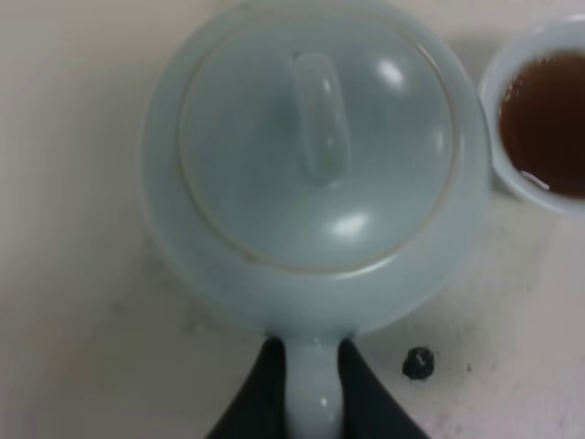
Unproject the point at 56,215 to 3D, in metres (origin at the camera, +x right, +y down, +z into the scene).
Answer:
(-0.083, -0.003, 0.193)

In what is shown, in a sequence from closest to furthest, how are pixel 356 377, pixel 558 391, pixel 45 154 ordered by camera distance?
pixel 356 377 < pixel 558 391 < pixel 45 154

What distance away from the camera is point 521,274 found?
0.591ft

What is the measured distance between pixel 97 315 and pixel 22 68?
97 millimetres

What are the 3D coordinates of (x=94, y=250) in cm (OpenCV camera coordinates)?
(-6.9, 0.9, 18.9)

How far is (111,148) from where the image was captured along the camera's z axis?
19.5 cm

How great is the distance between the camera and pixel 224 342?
0.179 m

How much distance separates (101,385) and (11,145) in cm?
9.1

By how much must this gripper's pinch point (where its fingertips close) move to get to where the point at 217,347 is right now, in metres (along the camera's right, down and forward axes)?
(-0.029, 0.010, 0.055)

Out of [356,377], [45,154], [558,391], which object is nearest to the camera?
[356,377]

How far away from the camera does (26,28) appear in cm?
21.0

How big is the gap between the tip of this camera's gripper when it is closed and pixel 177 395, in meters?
0.072

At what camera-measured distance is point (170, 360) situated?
0.179m

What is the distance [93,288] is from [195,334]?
0.038 m

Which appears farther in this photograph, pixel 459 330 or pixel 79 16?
pixel 79 16

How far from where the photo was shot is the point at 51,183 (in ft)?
0.641

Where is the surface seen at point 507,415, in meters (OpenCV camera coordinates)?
(0.065, 0.059, 0.172)

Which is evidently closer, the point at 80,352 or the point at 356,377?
the point at 356,377

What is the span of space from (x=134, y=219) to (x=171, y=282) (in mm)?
26

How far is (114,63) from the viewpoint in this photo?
0.202 meters

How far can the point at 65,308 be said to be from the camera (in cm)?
18.6

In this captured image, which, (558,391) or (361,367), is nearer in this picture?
(361,367)

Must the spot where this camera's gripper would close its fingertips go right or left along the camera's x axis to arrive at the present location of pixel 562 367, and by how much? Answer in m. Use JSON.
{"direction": "right", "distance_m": 0.079}

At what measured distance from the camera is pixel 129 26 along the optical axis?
204mm

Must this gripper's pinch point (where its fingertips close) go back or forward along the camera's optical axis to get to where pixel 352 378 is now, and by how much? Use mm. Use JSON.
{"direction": "back", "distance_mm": 23}

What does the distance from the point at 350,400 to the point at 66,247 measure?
0.131m

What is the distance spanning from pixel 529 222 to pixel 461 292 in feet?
0.105
